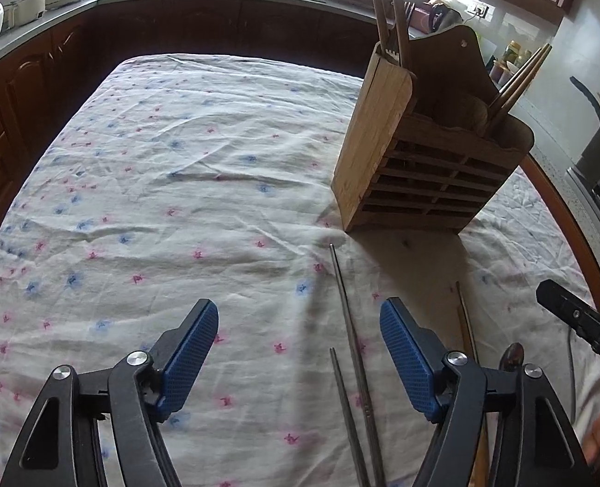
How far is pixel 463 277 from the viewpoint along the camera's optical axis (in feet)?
0.77

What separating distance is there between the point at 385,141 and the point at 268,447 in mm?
196

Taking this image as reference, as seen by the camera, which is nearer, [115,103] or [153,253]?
[153,253]

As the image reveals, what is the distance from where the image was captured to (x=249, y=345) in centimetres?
16.3

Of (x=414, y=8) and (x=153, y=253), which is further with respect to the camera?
(x=414, y=8)

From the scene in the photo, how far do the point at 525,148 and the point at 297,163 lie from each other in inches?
8.44

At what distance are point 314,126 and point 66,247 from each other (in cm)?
28.4

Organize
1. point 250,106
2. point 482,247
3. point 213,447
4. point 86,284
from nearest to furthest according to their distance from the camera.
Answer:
point 213,447
point 86,284
point 482,247
point 250,106

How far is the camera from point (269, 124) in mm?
297

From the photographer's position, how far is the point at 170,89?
309 mm

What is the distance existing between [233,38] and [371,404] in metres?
1.32

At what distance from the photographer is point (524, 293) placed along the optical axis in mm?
242

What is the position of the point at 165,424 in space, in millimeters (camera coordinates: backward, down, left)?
(-122, 102, 73)

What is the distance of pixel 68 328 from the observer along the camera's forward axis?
13.3 cm

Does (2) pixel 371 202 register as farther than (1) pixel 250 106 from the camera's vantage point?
No

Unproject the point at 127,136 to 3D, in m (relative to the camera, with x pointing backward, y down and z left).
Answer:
(-0.242, -0.109, 0.179)

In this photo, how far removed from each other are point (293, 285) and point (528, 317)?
255mm

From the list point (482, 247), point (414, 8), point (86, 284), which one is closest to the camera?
point (86, 284)

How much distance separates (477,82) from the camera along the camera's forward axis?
0.598ft

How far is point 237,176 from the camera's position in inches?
9.42

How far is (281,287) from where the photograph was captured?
190 millimetres

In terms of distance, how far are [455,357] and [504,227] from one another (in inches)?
12.44

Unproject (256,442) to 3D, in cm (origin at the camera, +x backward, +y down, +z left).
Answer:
(-13.0, 11.1, 2.4)
